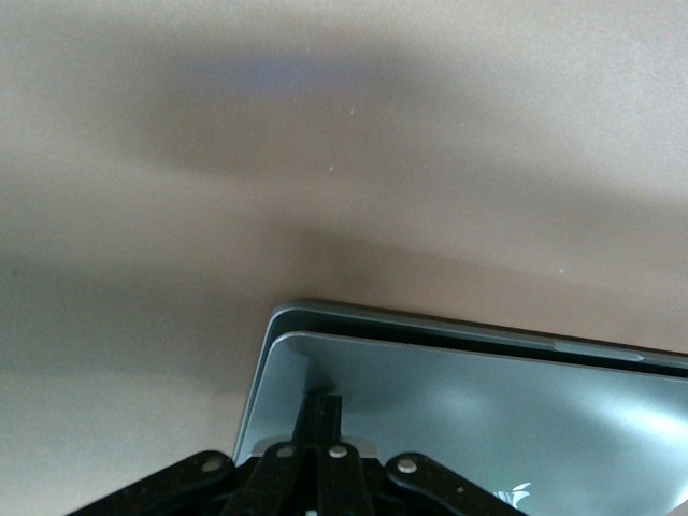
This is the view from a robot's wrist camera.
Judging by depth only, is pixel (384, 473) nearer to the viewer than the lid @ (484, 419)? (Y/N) Y
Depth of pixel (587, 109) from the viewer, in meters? About 0.14 m
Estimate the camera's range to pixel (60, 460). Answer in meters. About 0.18 m
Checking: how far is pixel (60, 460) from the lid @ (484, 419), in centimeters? About 19 cm
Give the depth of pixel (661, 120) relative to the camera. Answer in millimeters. About 144 mm
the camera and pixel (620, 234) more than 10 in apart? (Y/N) N
